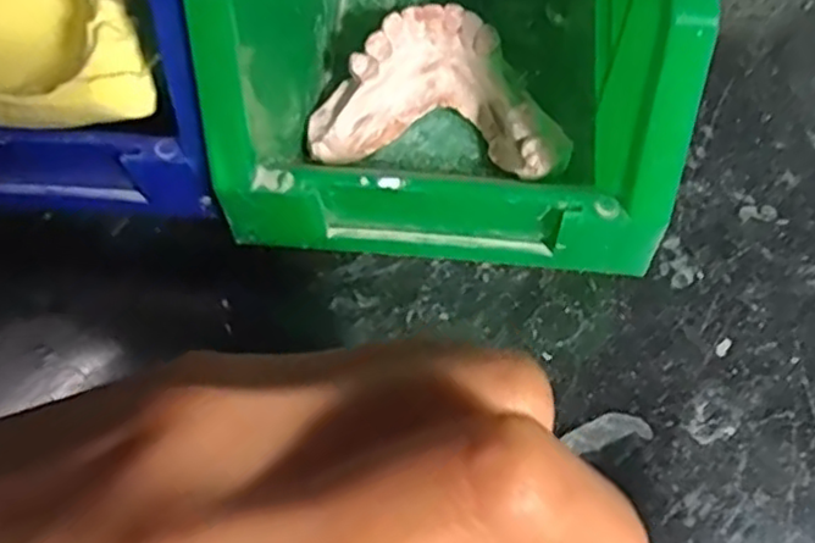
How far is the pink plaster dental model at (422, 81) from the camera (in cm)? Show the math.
Endpoints: (307, 123), (572, 144)
Real size ~ 7.4 cm
Size in the image = sqrt((572 - 307)**2 + (144 - 123)**2) = 266 px
Focal length ~ 790 px
Distance from the camera = focal length * real size / size in the image = 790 * 7.4 / 266 = 22.0 cm
